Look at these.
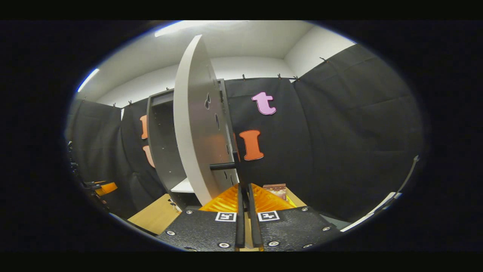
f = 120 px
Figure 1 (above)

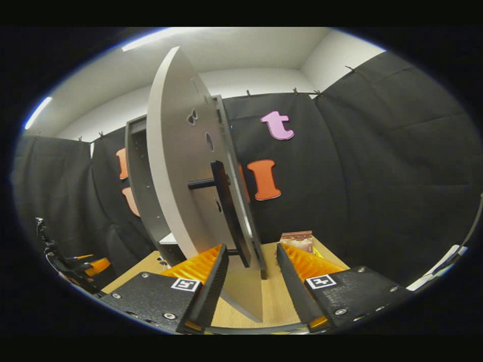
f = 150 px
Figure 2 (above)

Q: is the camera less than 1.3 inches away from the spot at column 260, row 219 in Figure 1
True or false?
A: false
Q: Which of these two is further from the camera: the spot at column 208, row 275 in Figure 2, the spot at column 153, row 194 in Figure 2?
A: the spot at column 153, row 194 in Figure 2
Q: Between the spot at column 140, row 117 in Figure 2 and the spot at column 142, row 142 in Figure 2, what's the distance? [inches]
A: I get 5.6 inches.
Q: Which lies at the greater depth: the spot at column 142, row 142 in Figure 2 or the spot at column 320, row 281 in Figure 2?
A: It would be the spot at column 142, row 142 in Figure 2.
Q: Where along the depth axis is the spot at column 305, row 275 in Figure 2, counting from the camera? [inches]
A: Depth: 2.9 inches.
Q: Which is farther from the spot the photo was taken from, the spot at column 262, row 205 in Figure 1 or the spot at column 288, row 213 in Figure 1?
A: It's the spot at column 262, row 205 in Figure 1.
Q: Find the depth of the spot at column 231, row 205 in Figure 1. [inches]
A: 3.7 inches or so.
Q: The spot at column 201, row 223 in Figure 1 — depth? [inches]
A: Around 2.2 inches.
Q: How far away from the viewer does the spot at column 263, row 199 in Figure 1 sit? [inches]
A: That's 4.1 inches.
